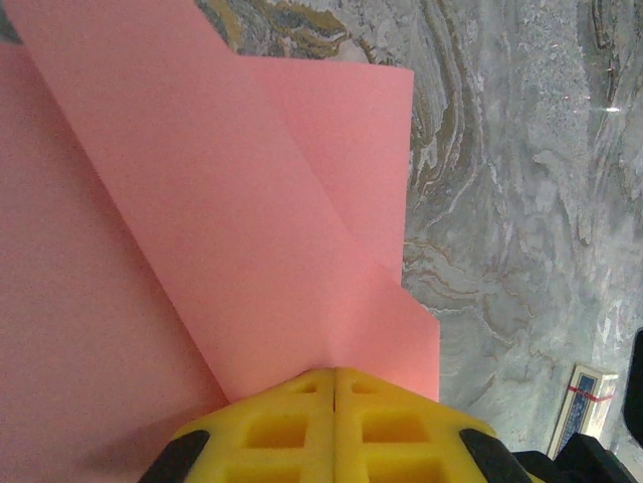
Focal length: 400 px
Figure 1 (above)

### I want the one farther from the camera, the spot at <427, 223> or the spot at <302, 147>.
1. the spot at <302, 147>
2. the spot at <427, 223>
2. the spot at <427, 223>

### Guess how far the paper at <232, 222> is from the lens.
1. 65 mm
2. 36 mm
1. 65 mm

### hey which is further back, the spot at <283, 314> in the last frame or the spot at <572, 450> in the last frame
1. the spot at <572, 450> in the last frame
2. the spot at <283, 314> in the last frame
1. the spot at <572, 450> in the last frame

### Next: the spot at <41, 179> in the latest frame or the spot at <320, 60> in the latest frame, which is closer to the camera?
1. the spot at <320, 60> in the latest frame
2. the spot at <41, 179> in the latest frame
2. the spot at <41, 179> in the latest frame

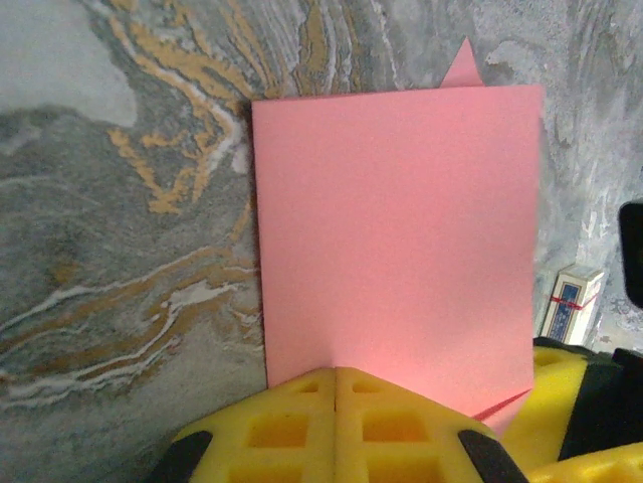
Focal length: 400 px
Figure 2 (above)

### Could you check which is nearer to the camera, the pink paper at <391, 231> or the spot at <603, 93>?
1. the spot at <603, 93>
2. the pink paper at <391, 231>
2. the pink paper at <391, 231>

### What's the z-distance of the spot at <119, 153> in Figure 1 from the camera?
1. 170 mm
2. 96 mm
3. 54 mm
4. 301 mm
3. 54 mm

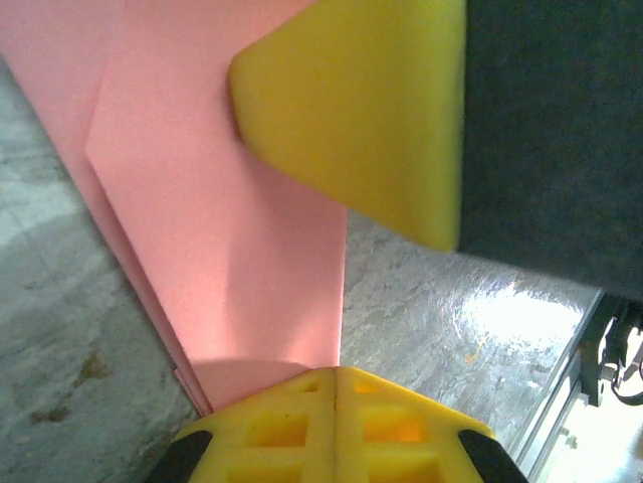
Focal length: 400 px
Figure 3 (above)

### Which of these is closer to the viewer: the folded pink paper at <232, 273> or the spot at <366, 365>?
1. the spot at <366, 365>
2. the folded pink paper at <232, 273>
2. the folded pink paper at <232, 273>

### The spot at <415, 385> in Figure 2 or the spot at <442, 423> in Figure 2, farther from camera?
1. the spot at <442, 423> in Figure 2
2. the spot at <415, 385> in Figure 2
2. the spot at <415, 385> in Figure 2

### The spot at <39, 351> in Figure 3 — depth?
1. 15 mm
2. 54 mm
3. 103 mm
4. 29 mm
2. 54 mm

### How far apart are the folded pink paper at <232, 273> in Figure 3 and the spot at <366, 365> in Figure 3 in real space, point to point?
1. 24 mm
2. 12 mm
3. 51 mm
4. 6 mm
3. 51 mm

